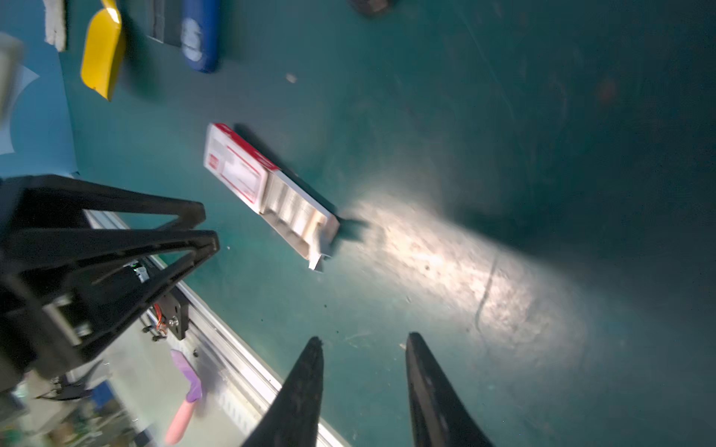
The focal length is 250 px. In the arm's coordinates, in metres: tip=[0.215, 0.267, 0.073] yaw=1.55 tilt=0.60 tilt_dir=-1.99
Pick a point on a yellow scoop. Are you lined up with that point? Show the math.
Yellow scoop: at (105, 42)
Spot straight below the gripper: (418, 270)
Error right in the picture ≈ -0.342 m
Error up in the picture ≈ 0.162 m
Picture right, in the arm's axes = (cos(yaw), sin(yaw)) = (cos(1.55), sin(1.55)) = (0.021, 1.000)
Picture up, in the arm's axes = (-sin(yaw), cos(yaw)) = (-1.000, 0.021)
Move = error right × picture right + error up × picture up = -0.342 × (0.021, 1.000) + 0.162 × (-1.000, 0.021) = (-0.169, -0.339) m
Target = tip + move = (0.215, 0.267) + (-0.169, -0.339) = (0.046, -0.072) m
Distance to move = √((-0.169)² + (-0.339)²) = 0.379 m
Lined up (within 0.02 m)? 0.379 ≥ 0.02, so no
